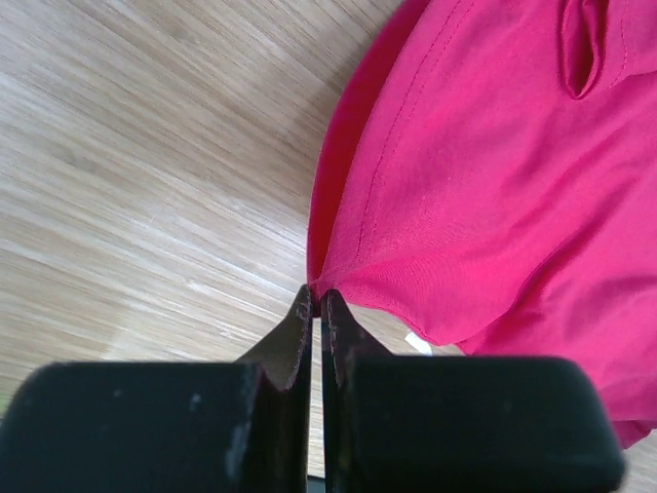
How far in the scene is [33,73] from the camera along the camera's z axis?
0.154m

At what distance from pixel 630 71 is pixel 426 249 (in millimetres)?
155

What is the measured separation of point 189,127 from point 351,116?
0.073 metres

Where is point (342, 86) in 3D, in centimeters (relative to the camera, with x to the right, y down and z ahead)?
(0.6, -7.7, 19.1)

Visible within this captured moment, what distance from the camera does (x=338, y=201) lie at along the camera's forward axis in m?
0.186

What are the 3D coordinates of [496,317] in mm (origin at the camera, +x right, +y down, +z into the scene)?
(119, 49, 286)

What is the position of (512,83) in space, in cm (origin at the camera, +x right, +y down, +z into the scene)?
(9.9, -8.9, 21.7)

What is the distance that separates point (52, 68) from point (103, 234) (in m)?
0.072

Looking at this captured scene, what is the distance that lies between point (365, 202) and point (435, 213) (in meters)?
0.049

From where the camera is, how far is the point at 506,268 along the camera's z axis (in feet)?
0.892

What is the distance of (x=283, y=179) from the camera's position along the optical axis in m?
0.203

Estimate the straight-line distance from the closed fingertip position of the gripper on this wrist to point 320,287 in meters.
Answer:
0.007

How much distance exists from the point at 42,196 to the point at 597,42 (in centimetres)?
28.5

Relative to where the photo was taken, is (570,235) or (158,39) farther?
(570,235)

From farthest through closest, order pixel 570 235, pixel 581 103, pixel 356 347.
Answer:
pixel 570 235
pixel 581 103
pixel 356 347

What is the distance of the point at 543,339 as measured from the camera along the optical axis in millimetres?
294

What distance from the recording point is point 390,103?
0.636ft

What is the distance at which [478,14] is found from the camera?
7.54 inches

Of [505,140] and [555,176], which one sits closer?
[505,140]

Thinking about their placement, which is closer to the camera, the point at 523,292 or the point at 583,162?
the point at 583,162

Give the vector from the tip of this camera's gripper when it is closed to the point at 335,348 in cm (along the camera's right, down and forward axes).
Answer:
(0.5, 0.4, -5.8)

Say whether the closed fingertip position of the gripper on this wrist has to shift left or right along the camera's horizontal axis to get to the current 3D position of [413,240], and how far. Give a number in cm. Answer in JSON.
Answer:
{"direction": "right", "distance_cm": 5.2}

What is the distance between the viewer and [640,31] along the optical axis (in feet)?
0.707

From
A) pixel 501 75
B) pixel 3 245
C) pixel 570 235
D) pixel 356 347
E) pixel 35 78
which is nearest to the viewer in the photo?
pixel 356 347

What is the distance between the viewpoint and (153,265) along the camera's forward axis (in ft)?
0.663

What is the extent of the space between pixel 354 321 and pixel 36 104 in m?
0.154

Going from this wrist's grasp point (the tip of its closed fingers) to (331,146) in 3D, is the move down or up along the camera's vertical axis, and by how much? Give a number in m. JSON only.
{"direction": "up", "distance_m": 0.065}
